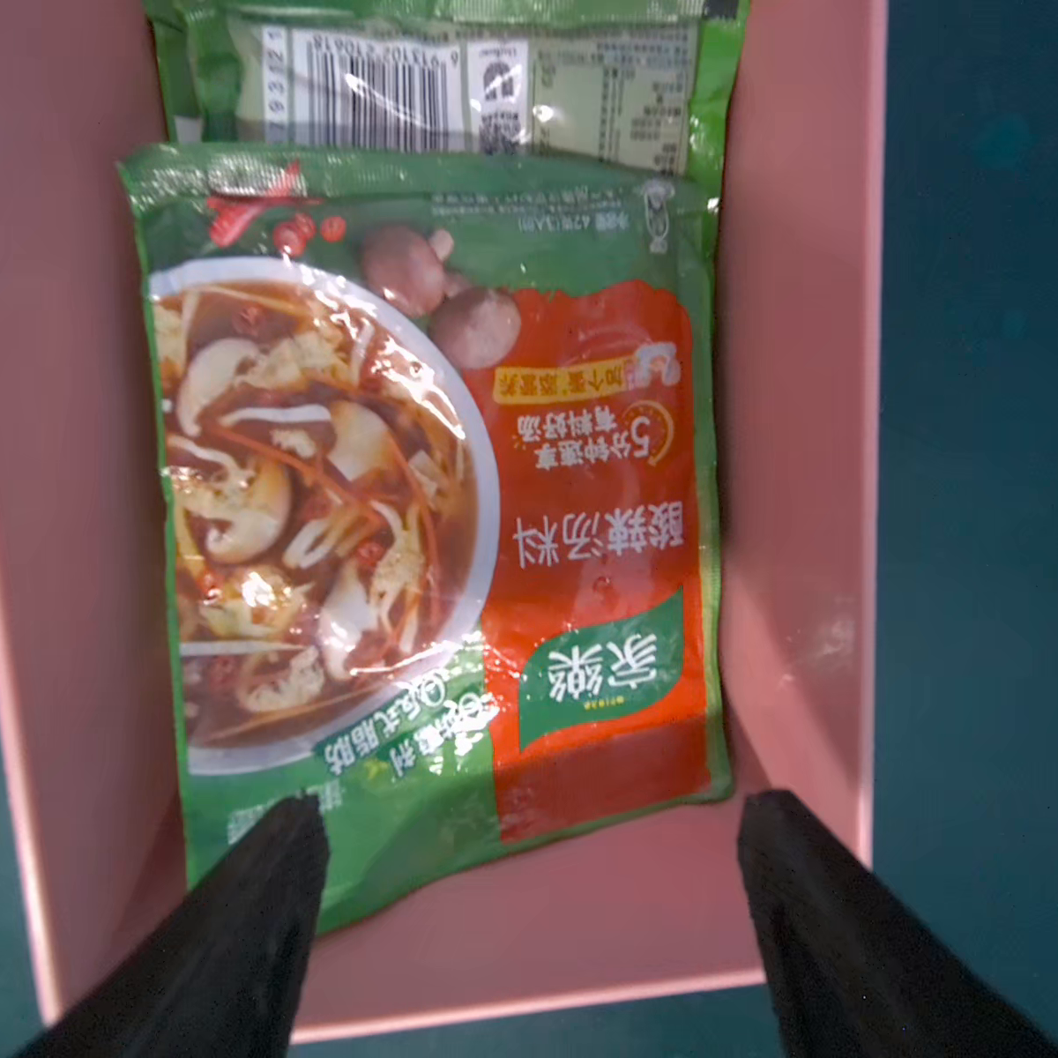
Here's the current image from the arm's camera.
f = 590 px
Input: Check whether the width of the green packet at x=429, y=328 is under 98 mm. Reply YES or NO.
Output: NO
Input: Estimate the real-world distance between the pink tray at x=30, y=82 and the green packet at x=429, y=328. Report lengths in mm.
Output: My estimate is 85 mm.
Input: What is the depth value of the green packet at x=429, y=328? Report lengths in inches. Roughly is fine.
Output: It's 6 in away.
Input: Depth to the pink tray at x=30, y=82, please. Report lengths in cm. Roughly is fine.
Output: The pink tray at x=30, y=82 sits about 11 cm away.
